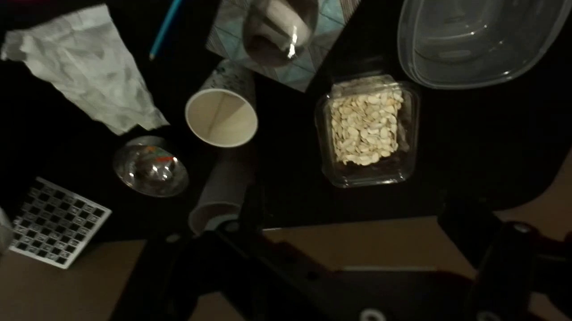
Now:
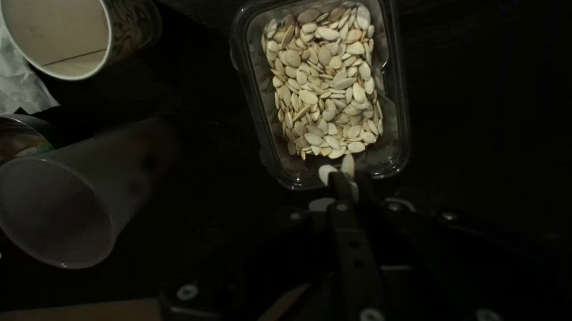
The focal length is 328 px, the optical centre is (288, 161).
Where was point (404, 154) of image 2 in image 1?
[409, 170]
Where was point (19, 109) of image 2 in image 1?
[137, 125]
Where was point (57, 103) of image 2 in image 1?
[168, 123]
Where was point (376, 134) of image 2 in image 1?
[392, 150]
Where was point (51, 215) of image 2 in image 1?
[209, 216]
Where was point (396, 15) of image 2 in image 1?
[419, 106]
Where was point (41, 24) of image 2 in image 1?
[200, 110]
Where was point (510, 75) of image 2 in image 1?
[479, 118]
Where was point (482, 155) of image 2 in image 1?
[453, 158]
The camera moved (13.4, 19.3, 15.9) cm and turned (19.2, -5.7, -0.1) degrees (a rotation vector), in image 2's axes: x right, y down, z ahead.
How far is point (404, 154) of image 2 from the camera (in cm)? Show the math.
In image 1: (409, 170)
Lens distortion: small
Corrected for the turn = (409, 170) rotated by (-19.2, 5.7, 0.1) degrees = (458, 289)
Parallax in y = 289 - 154 = 135 px
Pixels from centre = 289 - 161 = 128 px
Depth = (focal length * move down - pixels from centre * move ahead) / parallax = (328 * 19.3 - 128 * 15.9) / 135 = (6330.4 - 2035.2) / 135 = 4295.2 / 135 = 31.8 cm
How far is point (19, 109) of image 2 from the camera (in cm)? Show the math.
In image 1: (137, 125)
Lens distortion: small
Corrected for the turn = (137, 125) rotated by (-19.2, 5.7, 0.1) degrees = (173, 235)
Parallax in x = 173 - 19 = 154 px
Pixels from centre = 173 - 288 = -115 px
Depth = (focal length * move right - pixels from centre * move ahead) / parallax = (328 * 13.4 - (-115) * 15.9) / 154 = (4395.2 - (-1828.5)) / 154 = 6223.7 / 154 = 40.4 cm
